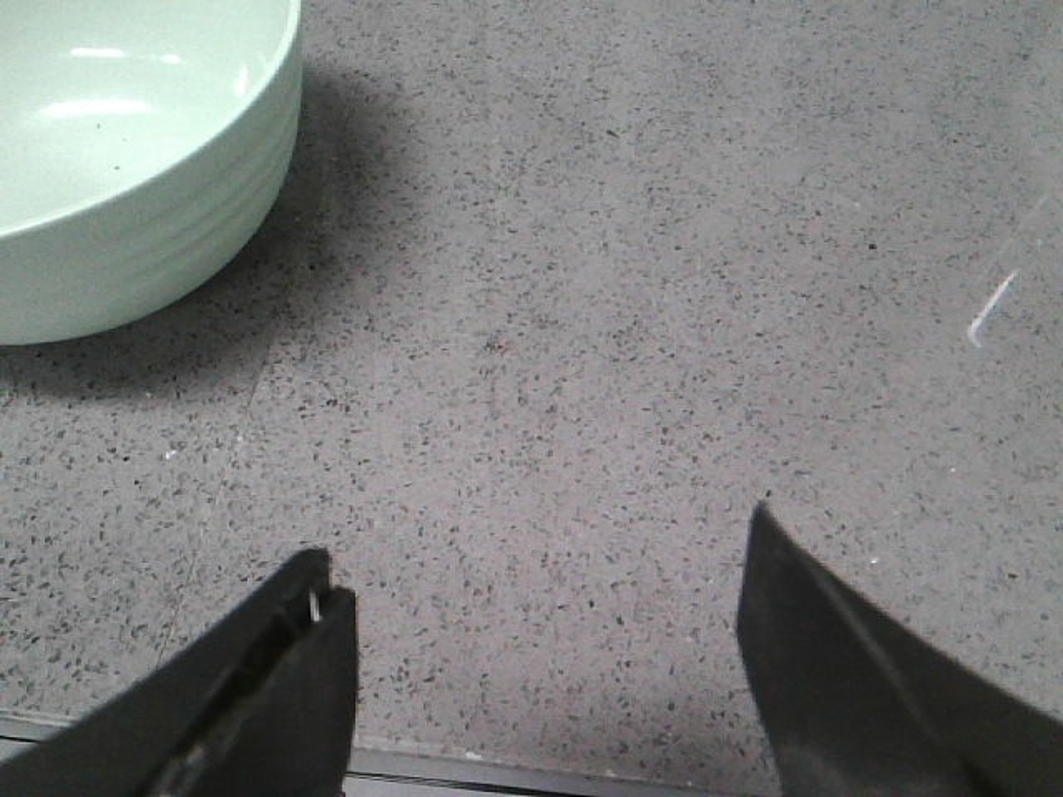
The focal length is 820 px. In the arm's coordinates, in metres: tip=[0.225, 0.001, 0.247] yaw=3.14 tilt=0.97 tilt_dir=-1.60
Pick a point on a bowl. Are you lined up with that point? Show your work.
Bowl: at (150, 112)
Where the gripper would land if lowered straight down: (532, 778)
Offset right in the picture ≈ -0.159 m
Offset up in the picture ≈ 0.256 m
Picture right, in the arm's axes = (cos(yaw), sin(yaw)) = (cos(3.14), sin(3.14)) = (-1.000, 0.002)
Picture up, in the arm's axes = (-sin(yaw), cos(yaw)) = (-0.002, -1.000)
Move = offset right × picture right + offset up × picture up = -0.159 × (-1.000, 0.002) + 0.256 × (-0.002, -1.000) = (0.158, -0.256) m
New position = tip + move = (0.225, 0.001) + (0.158, -0.256) = (0.383, -0.255) m
Distance to move = √(0.158² + (-0.256)²) = 0.301 m
Lined up (within 0.02 m)? 0.301 ≥ 0.02, so no
